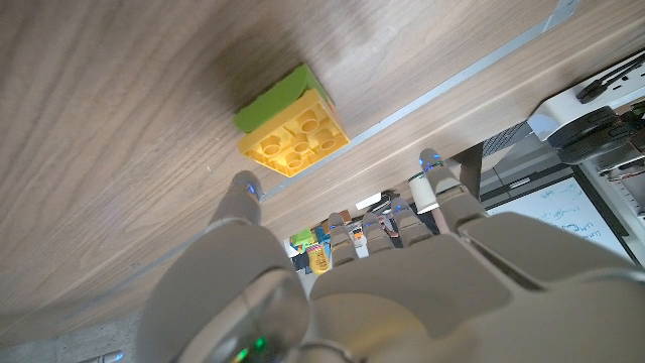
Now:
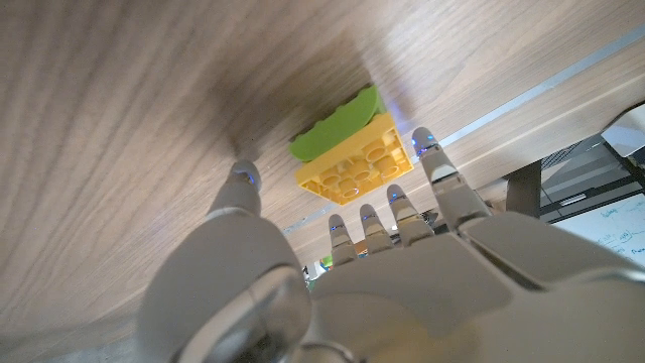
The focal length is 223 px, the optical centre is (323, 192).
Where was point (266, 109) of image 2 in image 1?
[206, 81]
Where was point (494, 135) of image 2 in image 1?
[432, 117]
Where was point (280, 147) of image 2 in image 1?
[226, 119]
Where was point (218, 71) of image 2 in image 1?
[151, 41]
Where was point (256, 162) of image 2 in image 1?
[203, 133]
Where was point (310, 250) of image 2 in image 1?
[277, 227]
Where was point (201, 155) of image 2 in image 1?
[145, 124]
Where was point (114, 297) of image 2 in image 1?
[67, 277]
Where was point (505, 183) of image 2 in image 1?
[458, 165]
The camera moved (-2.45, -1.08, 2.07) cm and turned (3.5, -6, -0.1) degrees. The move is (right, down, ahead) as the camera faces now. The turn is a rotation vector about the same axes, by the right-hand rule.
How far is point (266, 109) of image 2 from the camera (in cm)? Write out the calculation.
Match in image 1: (206, 81)
Lens distortion: small, but non-square pixels can throw off triangulation
Estimated depth ≈ 12.4 cm
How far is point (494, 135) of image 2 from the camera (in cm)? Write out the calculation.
Match in image 1: (432, 117)
Lens distortion: small
Without the rotation = (432, 117) rotated by (-3.5, 6, 0.1) degrees = (460, 128)
Disparity in x = 460 - 494 = -34 px
Pixels from centre = 460 - 323 = 137 px
Depth = (focal length × move right - pixels from centre × move ahead) / disparity = (223 × (-2.45) - 137 × 2.07) / (-34) = (-546.35 - 283.59) / (-34) = -829.94 / (-34) = 24.4 cm
